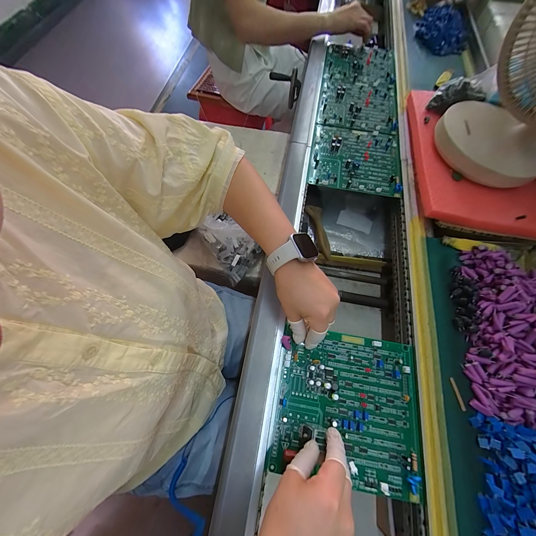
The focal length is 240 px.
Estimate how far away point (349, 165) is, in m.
0.48
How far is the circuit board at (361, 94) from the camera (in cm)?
58.6
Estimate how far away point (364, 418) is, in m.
0.29
